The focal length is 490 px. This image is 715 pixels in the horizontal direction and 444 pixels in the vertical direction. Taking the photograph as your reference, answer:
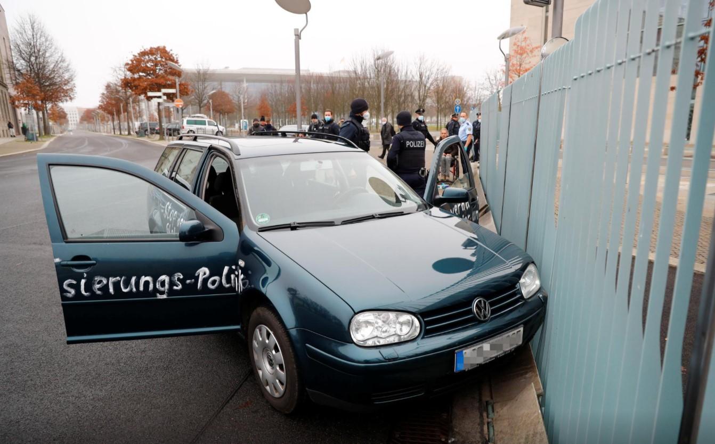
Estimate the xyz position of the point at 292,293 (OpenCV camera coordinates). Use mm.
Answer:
(-359, 397, 2715)

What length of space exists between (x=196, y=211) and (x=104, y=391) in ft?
4.43

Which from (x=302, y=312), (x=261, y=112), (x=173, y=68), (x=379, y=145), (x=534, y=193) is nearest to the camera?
(x=302, y=312)

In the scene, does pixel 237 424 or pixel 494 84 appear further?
pixel 494 84

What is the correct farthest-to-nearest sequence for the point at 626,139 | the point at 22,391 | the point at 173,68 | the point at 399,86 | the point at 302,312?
1. the point at 173,68
2. the point at 399,86
3. the point at 22,391
4. the point at 302,312
5. the point at 626,139

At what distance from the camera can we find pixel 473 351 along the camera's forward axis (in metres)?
2.62

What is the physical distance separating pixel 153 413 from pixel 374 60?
4147cm

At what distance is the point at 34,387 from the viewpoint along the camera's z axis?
333 cm

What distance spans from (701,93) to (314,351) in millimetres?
2002

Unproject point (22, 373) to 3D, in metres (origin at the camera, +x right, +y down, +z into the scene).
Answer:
(-2.41, 1.09, 3.52)

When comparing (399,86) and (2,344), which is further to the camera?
(399,86)

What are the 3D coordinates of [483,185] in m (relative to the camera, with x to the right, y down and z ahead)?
(2.57, -0.75, 9.98)

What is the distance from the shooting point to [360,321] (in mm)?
2490

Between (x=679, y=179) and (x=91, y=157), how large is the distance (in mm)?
3404

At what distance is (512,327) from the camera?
9.16 feet

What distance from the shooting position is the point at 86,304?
3.17 meters

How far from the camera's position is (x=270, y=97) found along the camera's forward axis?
65938 mm

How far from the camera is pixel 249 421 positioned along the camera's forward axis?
294 centimetres

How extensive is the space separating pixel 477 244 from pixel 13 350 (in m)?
3.69

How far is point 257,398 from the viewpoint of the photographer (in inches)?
126

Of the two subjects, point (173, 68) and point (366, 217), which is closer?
point (366, 217)

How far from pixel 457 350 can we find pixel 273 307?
1086 mm

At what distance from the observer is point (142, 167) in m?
3.43
